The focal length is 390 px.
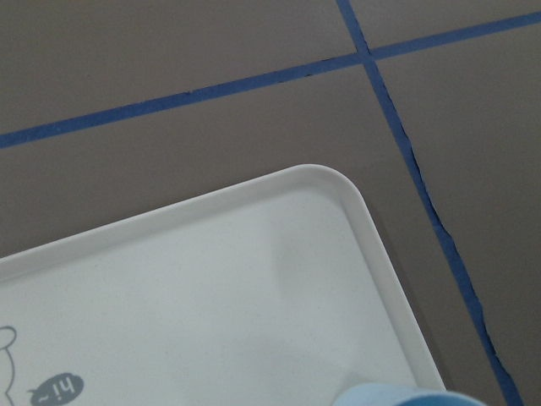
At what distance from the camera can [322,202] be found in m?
0.259

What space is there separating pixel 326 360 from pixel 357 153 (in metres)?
0.137

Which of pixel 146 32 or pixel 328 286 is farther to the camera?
pixel 146 32

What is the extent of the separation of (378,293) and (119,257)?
16.1 cm

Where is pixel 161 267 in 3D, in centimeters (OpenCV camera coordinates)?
(-6.7, 3.8, 24.0)

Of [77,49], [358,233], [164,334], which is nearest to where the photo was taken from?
[164,334]

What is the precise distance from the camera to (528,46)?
0.311 meters

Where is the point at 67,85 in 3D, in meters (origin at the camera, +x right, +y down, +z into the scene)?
(-0.139, -0.082, 0.269)

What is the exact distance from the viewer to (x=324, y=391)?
22.9cm

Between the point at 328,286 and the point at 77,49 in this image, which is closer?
the point at 328,286

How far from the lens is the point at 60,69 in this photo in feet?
0.891

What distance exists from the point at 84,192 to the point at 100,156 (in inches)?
1.00

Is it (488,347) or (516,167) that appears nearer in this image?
(488,347)

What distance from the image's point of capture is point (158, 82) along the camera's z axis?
0.275m

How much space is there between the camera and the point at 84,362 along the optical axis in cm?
22.3

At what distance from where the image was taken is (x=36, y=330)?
0.737 feet

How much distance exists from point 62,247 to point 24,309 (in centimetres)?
4.1

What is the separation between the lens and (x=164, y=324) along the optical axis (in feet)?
0.761

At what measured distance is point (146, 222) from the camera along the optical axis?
0.242 m

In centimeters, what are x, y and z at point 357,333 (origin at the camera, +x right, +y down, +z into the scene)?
(5.3, 7.8, 23.9)

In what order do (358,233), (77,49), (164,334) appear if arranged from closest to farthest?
(164,334) → (358,233) → (77,49)

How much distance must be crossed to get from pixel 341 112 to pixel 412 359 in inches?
6.65

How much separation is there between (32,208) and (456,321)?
275mm
